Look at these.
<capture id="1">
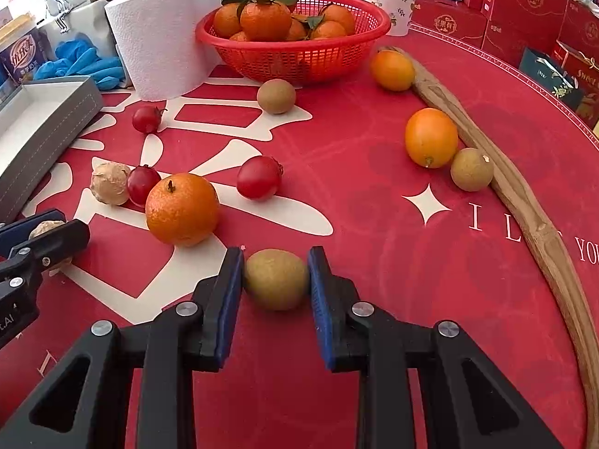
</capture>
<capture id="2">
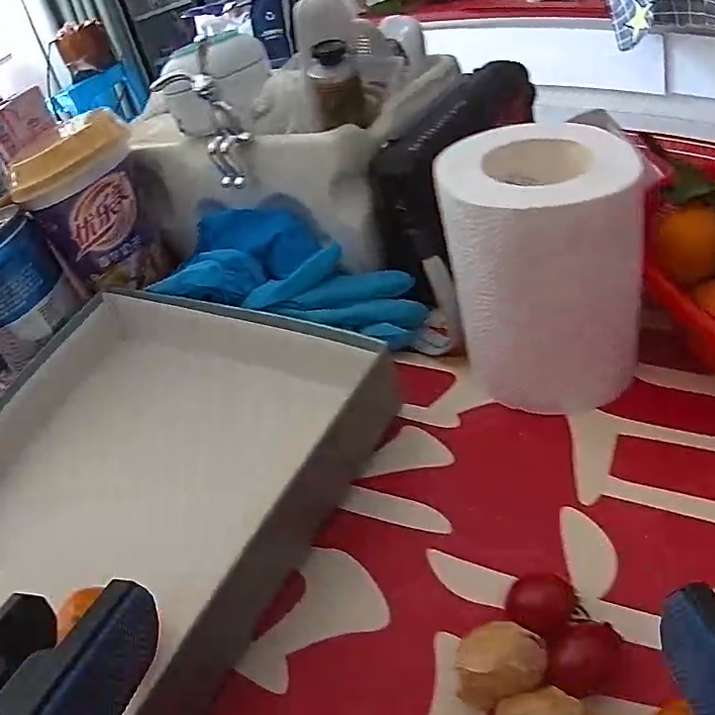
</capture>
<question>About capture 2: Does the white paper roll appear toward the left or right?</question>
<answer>right</answer>
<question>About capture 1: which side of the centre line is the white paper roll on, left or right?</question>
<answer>left</answer>
